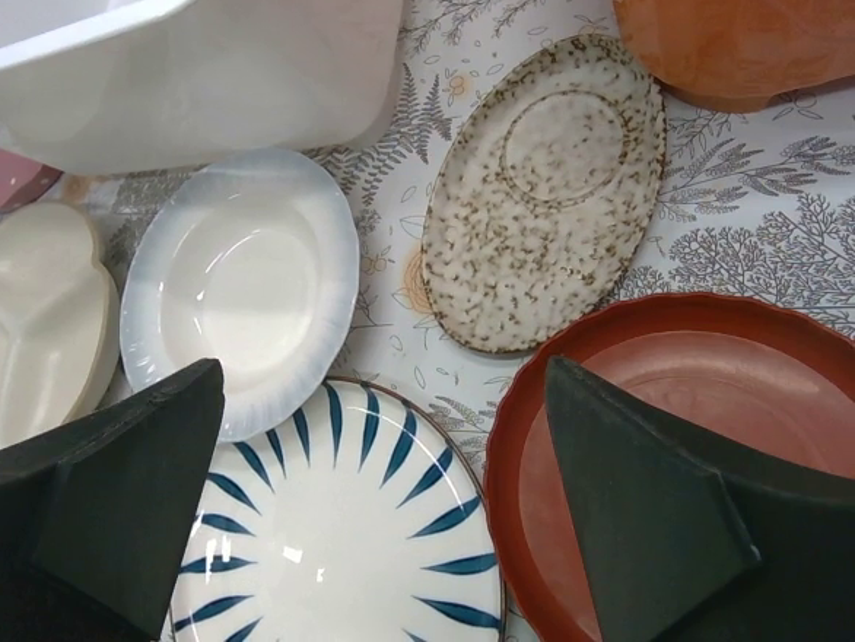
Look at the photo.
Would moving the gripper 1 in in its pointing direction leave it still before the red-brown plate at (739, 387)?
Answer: yes
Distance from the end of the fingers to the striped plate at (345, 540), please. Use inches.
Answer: around 8 in
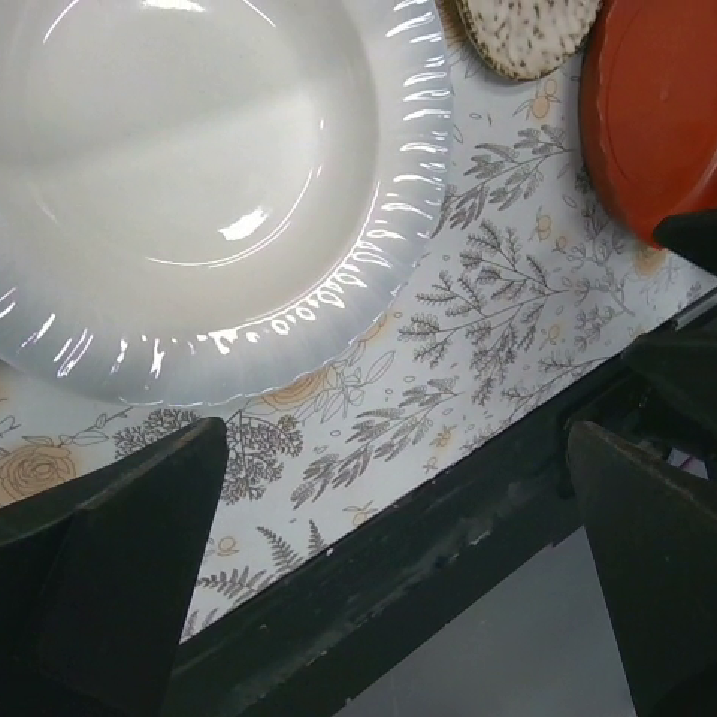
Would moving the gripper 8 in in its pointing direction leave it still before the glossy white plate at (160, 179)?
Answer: no
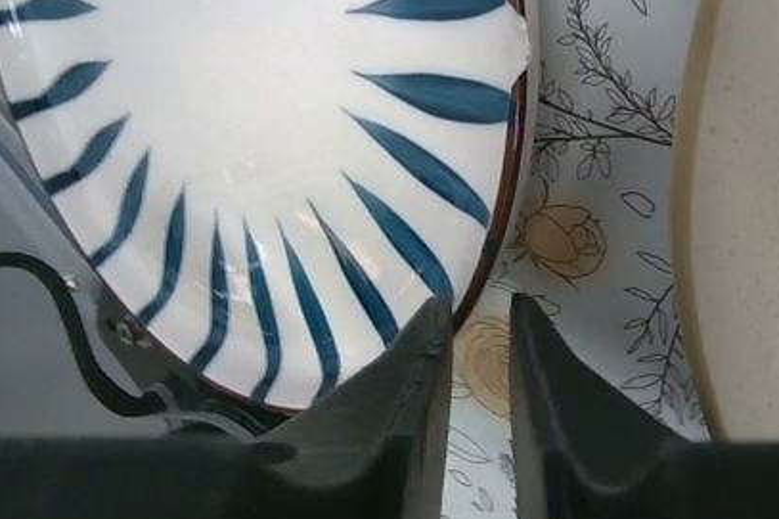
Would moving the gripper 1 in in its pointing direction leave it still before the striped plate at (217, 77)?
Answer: yes
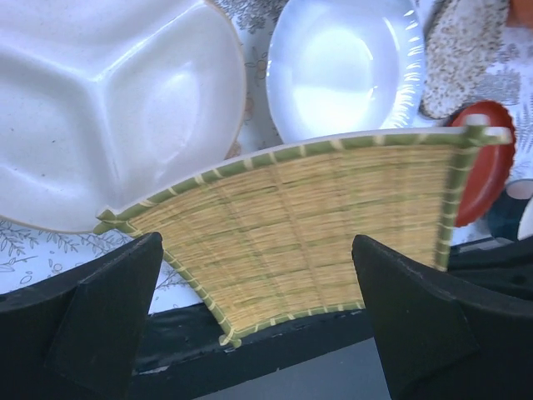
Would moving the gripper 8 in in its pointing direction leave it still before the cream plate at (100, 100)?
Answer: no
